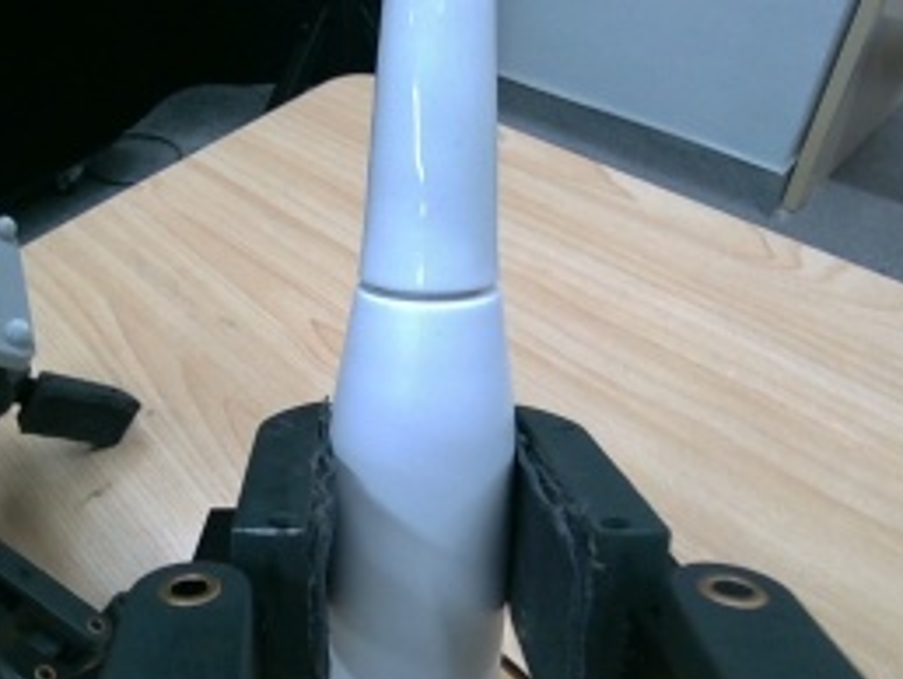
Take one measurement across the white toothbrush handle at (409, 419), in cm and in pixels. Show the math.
True size ≈ 2.2 cm
Edge pixels: (330, 418), (512, 421)
Size in pixels = √((512 - 330)² + (421 - 418)²) = 182 px
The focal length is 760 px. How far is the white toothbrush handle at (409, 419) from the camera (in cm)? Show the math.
Distance from the camera = focal length × true size / size in pixels = 760 × 2.2 / 182 = 9.2 cm
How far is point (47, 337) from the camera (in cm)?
34.9
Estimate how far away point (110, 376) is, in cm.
33.0
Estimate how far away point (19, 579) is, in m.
0.199
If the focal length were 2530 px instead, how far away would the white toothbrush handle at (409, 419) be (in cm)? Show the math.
Distance from the camera = focal length × true size / size in pixels = 2530 × 2.2 / 182 = 30.6 cm
